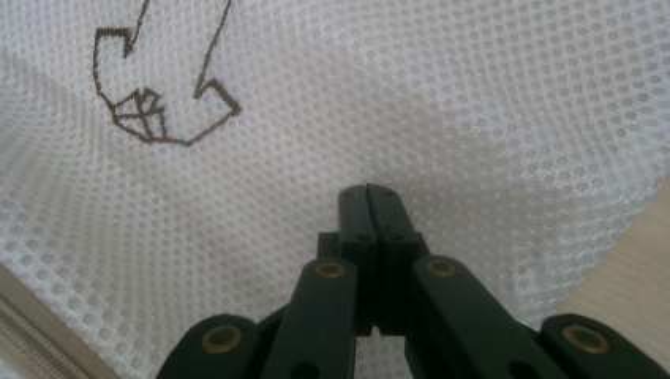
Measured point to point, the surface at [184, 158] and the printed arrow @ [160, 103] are 0.9 in apart.
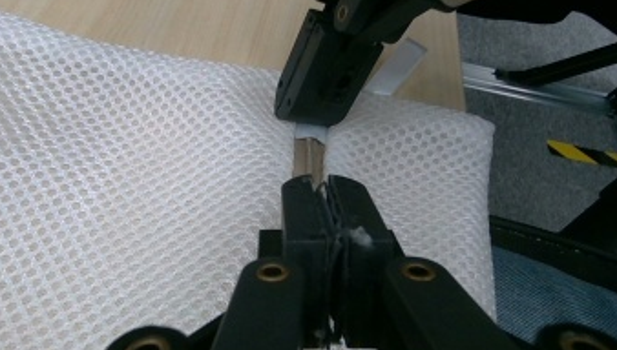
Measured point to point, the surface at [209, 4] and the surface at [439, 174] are 5.2 in apart.
